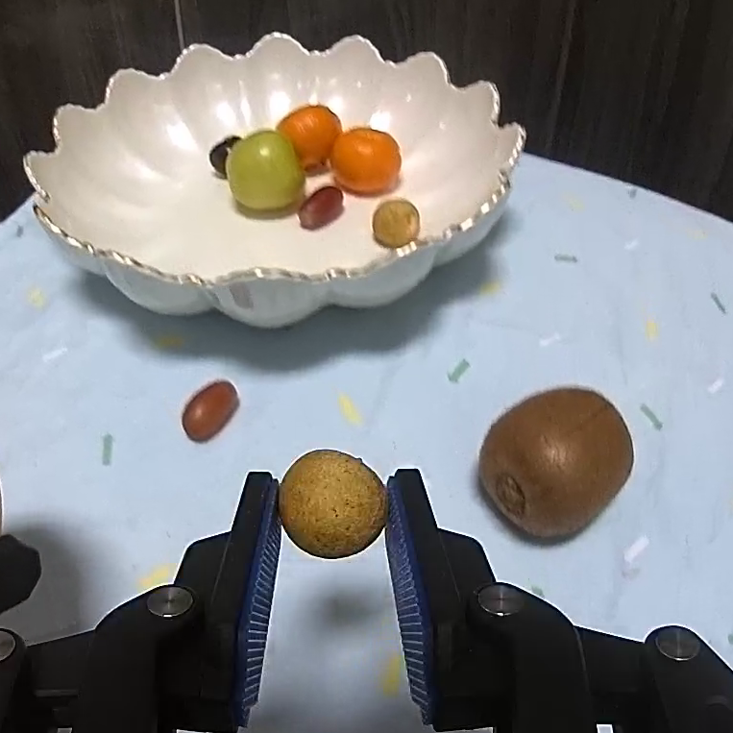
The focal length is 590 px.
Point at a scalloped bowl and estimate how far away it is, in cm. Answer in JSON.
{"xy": [90, 207], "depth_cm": 32.6}
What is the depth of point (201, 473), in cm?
24.0
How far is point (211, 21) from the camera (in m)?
0.507
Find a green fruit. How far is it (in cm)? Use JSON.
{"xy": [264, 172], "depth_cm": 32.6}
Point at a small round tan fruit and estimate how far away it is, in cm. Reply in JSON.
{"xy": [331, 503], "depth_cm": 10.8}
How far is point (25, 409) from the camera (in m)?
0.259
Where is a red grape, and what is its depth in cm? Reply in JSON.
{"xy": [209, 409], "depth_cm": 25.0}
